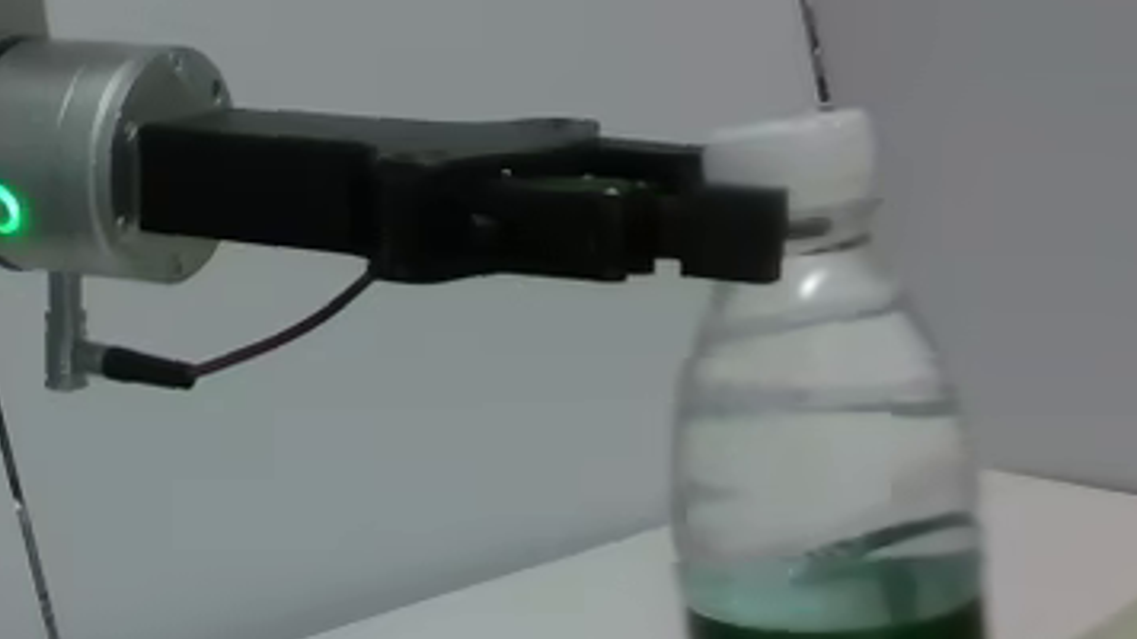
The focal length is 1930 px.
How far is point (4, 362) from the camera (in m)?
0.82
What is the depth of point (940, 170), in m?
0.84
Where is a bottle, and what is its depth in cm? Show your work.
Location: (828, 484)
Edge pixels: (683, 592), (982, 567)
Apparent size = √((982 - 683)² + (592 - 567)²) = 300 px
True size ≈ 5.8 cm
Depth = focal length × true size / apparent size = 1930 × 5.8 / 300 = 37.3 cm
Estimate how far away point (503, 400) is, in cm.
88.1
